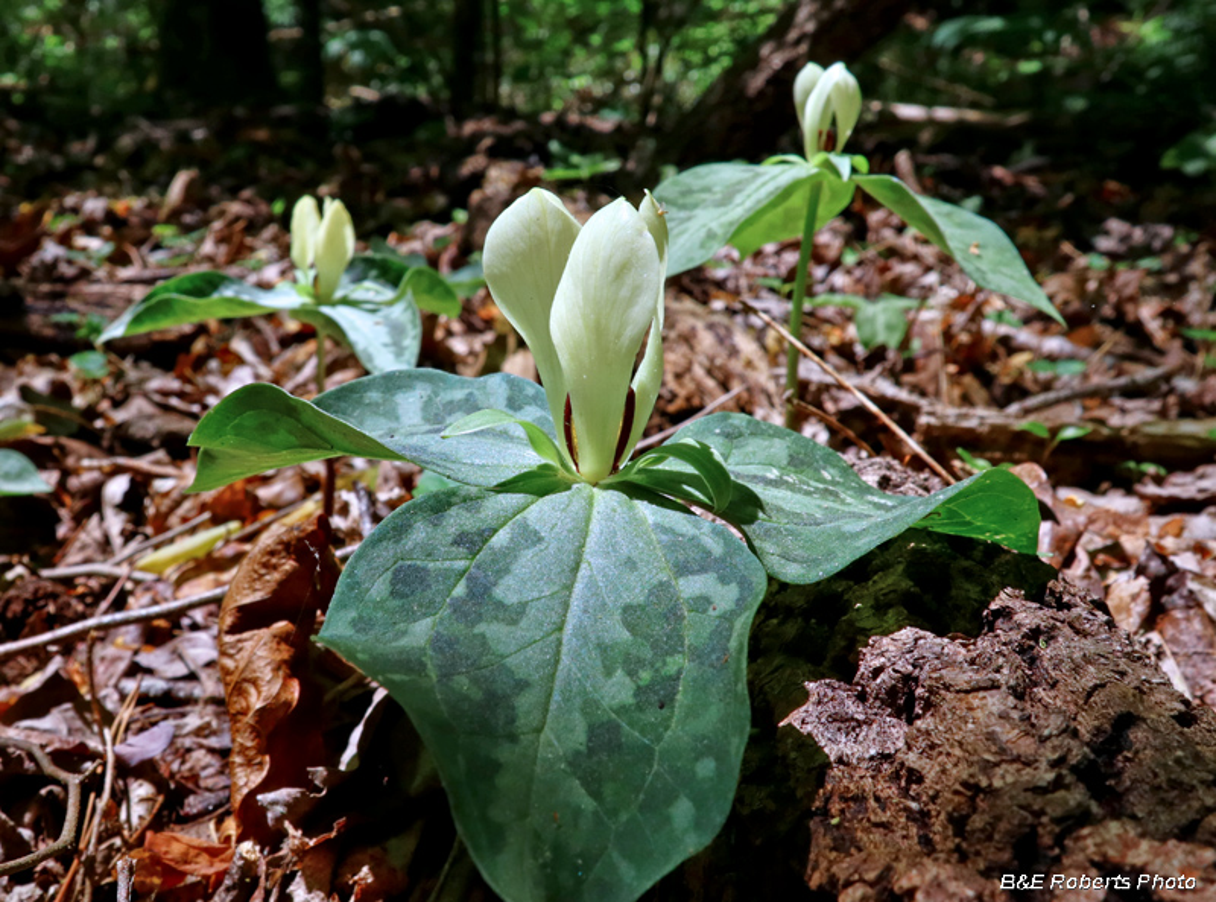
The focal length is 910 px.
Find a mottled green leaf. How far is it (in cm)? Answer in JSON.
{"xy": [373, 428], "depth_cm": 26.1}
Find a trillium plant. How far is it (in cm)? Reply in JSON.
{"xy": [579, 560], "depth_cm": 21.5}
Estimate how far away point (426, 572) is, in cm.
21.2
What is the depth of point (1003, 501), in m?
0.23
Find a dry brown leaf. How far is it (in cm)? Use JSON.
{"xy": [274, 663], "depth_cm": 29.1}
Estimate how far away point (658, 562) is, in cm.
21.6
